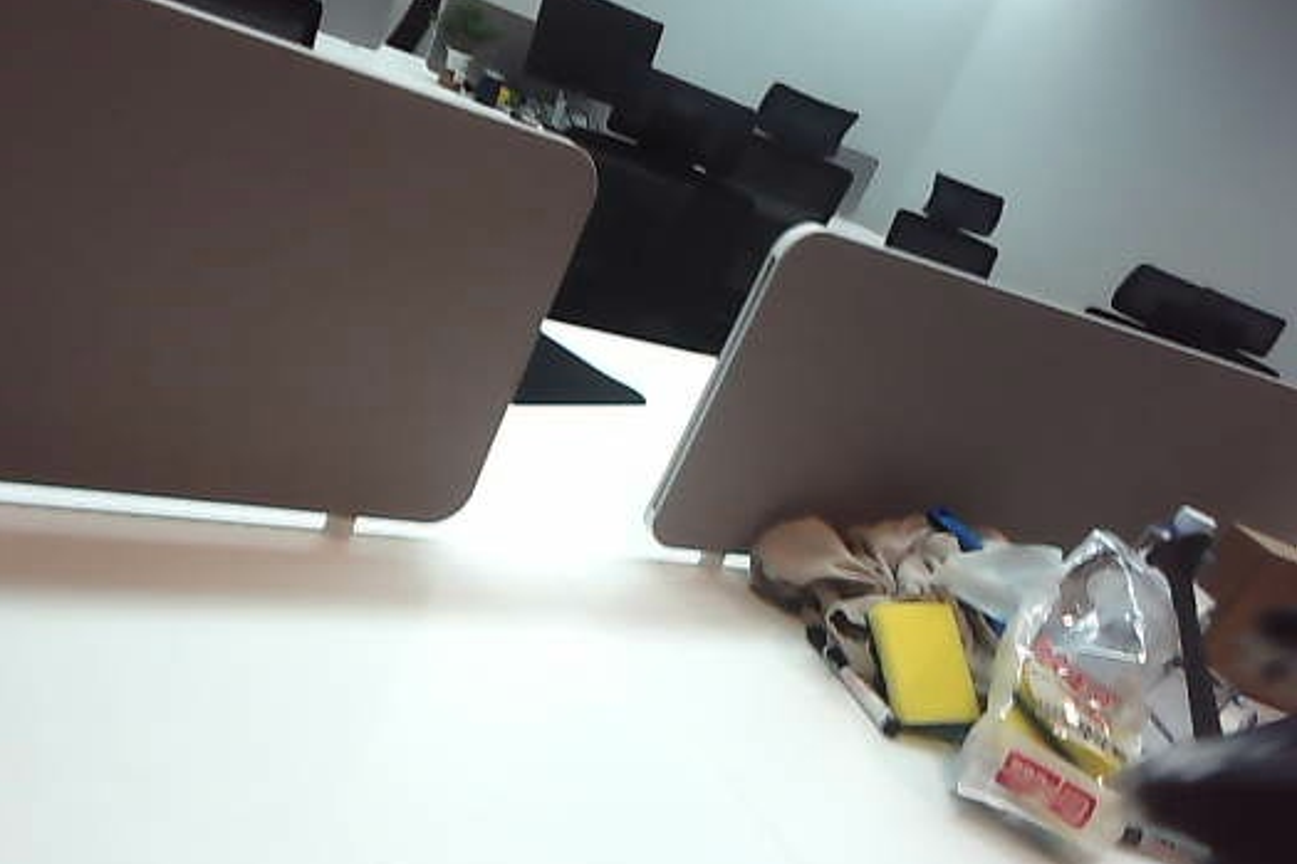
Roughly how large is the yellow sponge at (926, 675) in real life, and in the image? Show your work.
Actual span ~ 10.7 cm
Edge pixels: (906, 602), (940, 726)
Span in pixels = sqrt((940 - 906)**2 + (726 - 602)**2) = 129 px
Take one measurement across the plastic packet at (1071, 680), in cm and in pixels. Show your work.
Actual span ~ 13.0 cm
Edge pixels: (997, 653), (1146, 707)
Span in pixels = sqrt((1146 - 997)**2 + (707 - 653)**2) = 158 px
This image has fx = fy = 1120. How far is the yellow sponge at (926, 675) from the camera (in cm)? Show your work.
Depth = focal length * actual span / span in pixels = 1120 * 10.7 / 129 = 92.9 cm
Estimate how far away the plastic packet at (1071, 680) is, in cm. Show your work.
Depth = focal length * actual span / span in pixels = 1120 * 13.0 / 158 = 92.2 cm
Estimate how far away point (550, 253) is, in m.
0.821
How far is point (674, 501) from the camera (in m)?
1.035
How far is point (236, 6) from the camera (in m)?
2.697
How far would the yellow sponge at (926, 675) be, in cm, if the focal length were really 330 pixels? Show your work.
Depth = focal length * actual span / span in pixels = 330 * 10.7 / 129 = 27.4 cm
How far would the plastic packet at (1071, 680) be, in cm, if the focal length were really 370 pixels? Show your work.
Depth = focal length * actual span / span in pixels = 370 * 13.0 / 158 = 30.4 cm
